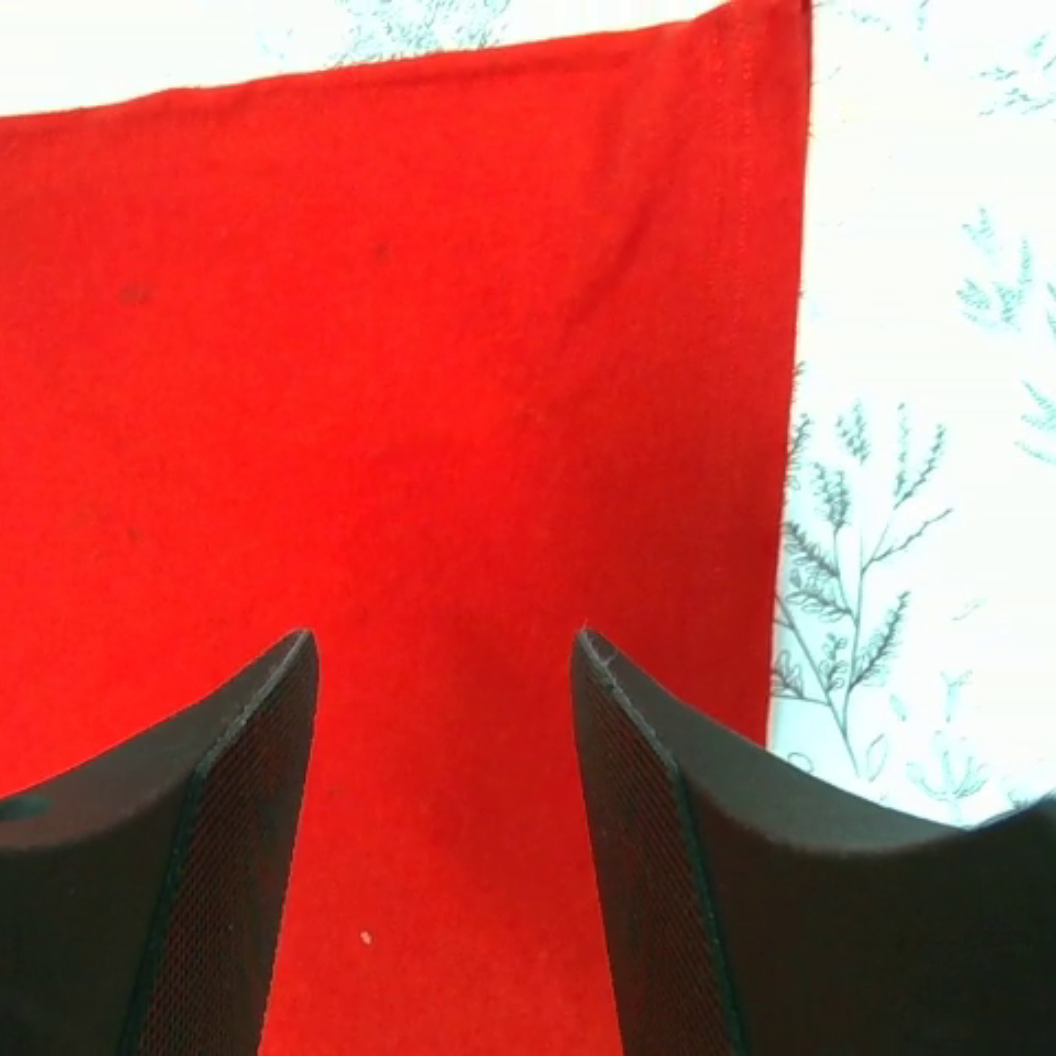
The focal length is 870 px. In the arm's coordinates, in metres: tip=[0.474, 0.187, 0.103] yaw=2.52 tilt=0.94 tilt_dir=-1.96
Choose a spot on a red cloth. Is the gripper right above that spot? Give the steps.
Red cloth: pixel (397, 357)
Going straight down, the gripper lands at: (539, 619)
Offset right in the image ≈ -0.040 m
Offset up in the image ≈ 0.072 m
Image right, in the arm's axes = (cos(yaw), sin(yaw)) = (cos(2.52), sin(2.52)) = (-0.813, 0.582)
Image up, in the arm's axes = (-sin(yaw), cos(yaw)) = (-0.582, -0.813)
Move = offset right × image right + offset up × image up = -0.040 × (-0.813, 0.582) + 0.072 × (-0.582, -0.813) = (-0.009, -0.082) m
Target = tip + move = (0.474, 0.187) + (-0.009, -0.082) = (0.465, 0.105) m
Distance to move = √((-0.009)² + (-0.082)²) = 0.082 m
Lined up (within 0.02 m)? 0.082 ≥ 0.02, so no
